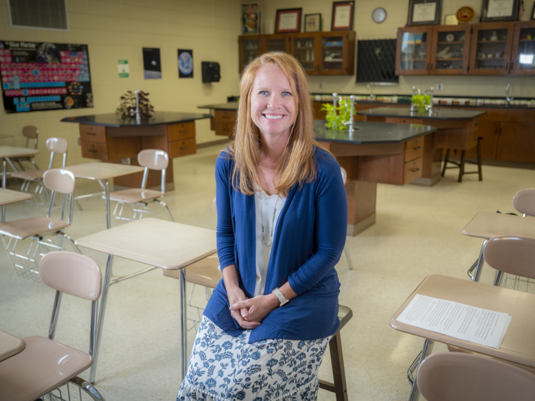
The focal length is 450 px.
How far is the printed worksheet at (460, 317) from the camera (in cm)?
137.8
